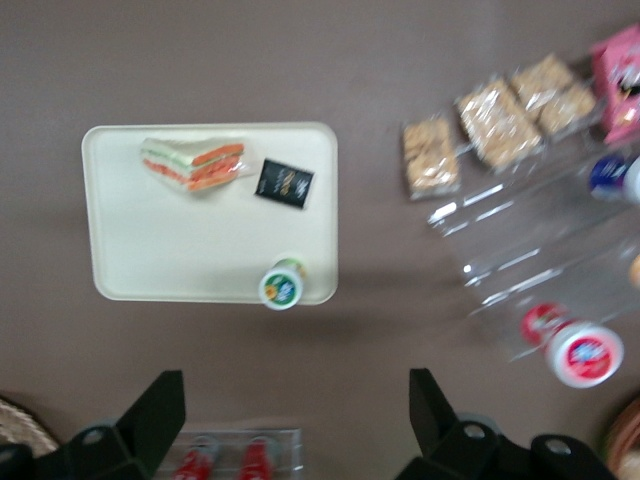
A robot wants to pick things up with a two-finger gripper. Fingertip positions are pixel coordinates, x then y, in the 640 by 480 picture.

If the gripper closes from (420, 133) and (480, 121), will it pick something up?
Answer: No

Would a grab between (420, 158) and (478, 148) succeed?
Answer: No

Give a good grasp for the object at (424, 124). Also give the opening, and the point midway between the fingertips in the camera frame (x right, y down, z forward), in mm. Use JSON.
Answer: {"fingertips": [[397, 161], [459, 154]], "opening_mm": 84, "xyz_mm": [141, -113, 525]}

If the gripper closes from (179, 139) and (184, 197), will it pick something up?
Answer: Yes

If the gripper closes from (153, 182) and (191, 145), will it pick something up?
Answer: No

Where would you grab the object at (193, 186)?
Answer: [[179, 191], [180, 143]]

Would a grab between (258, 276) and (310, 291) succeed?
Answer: Yes

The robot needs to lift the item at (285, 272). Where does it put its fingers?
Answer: [[260, 270], [306, 298]]

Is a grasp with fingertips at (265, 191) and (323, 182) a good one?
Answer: No

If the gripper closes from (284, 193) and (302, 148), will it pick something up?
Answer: No

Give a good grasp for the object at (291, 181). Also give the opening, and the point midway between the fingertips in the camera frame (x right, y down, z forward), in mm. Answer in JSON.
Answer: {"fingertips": [[279, 208], [293, 159]], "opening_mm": 75, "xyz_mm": [-55, -82, 561]}

